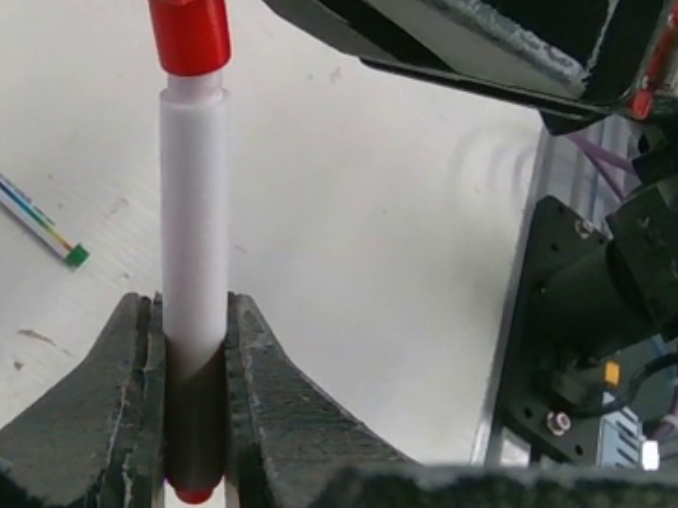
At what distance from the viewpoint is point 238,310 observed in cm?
13.4

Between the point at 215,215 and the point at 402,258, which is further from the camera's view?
the point at 402,258

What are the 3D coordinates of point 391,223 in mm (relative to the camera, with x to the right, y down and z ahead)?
(30, -20, 515)

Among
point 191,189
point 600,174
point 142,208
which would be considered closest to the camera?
point 191,189

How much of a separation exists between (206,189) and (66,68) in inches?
14.24

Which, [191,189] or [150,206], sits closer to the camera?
[191,189]

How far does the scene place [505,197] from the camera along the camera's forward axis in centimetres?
59.8

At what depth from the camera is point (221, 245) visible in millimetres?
105

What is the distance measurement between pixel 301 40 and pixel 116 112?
0.166 meters

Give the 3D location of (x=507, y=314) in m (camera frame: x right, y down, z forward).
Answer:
(0.103, 0.038, 0.539)

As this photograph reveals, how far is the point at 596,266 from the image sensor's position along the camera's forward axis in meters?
0.521

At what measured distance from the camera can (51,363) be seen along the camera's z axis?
1.132ft

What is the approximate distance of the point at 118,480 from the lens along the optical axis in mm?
71

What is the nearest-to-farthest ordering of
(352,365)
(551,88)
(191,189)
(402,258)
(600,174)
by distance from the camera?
(191,189), (551,88), (352,365), (402,258), (600,174)

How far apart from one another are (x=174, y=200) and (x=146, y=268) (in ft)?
1.004

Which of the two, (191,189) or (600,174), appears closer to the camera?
(191,189)

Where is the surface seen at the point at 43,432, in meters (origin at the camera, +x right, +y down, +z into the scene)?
(-0.031, 0.019, 0.083)

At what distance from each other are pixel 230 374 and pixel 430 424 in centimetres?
36.4

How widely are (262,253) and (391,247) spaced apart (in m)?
0.095

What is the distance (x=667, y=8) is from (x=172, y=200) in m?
0.081

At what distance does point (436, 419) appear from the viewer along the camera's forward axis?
46.5 centimetres

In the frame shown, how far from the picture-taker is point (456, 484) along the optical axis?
35 mm

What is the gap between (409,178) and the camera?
546mm
